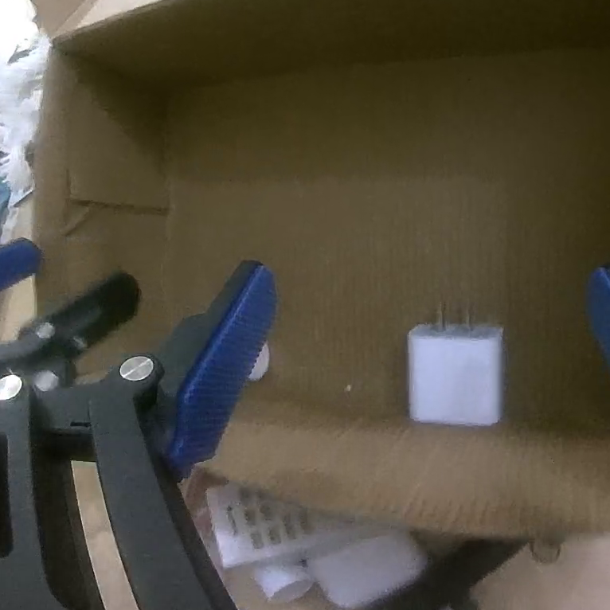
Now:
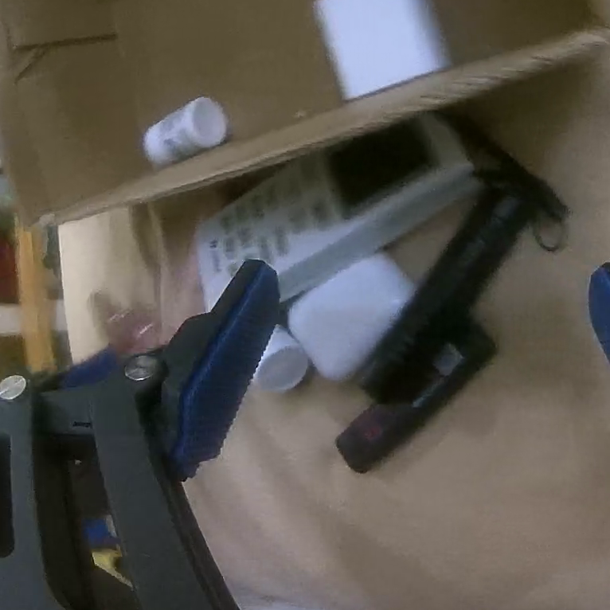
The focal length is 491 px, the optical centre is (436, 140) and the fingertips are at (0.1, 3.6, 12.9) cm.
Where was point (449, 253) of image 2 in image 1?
[463, 552]
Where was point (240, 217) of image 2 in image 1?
[262, 496]
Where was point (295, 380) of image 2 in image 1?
[295, 596]
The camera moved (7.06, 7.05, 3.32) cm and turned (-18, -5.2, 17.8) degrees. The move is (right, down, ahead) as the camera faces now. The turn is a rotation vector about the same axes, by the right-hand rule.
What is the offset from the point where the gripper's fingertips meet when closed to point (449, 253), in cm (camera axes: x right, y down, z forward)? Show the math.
Same point in image 1: (463, 552)
Lens distortion: too large to triangulate
Estimated depth ≈ 16.9 cm
Right of the camera = (x - centre x) · depth / focal length = (449 - 436) · 16.9 / 491 = 0.4 cm
Down from the camera = (y - centre y) · depth / focal length = (253 - 140) · 16.9 / 491 = 3.9 cm
Offset = (right, down, depth) - fingertips = (0.4, 3.9, 16.9) - (0.1, 3.6, 12.9) = (0.3, 0.3, 4.0) cm
Would the fingertips close on that exact spot? no
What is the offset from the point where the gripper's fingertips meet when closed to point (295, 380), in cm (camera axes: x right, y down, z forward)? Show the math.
Same point in image 1: (295, 596)
Lens distortion: too large to triangulate
Estimated depth ≈ 18.5 cm
Right of the camera ≈ -6.0 cm
Down from the camera ≈ 10.2 cm
Offset = (right, down, depth) - fingertips = (-6.0, 10.2, 18.5) - (0.1, 3.6, 12.9) = (-6.1, 6.6, 5.6) cm
Would the fingertips close on that exact spot? no
